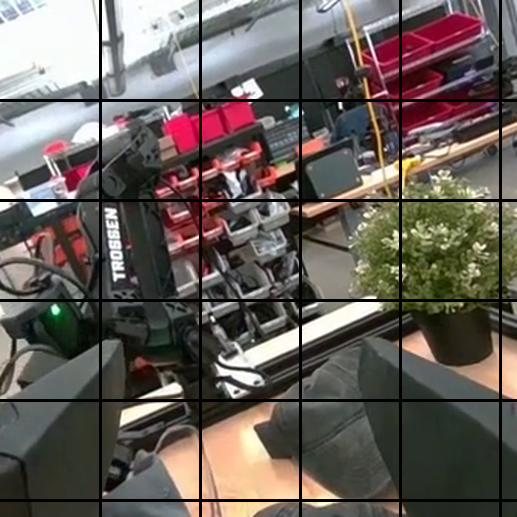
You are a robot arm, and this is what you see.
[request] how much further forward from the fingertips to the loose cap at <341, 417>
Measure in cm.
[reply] 31.2
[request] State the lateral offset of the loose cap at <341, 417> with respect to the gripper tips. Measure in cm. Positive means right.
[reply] 14.0
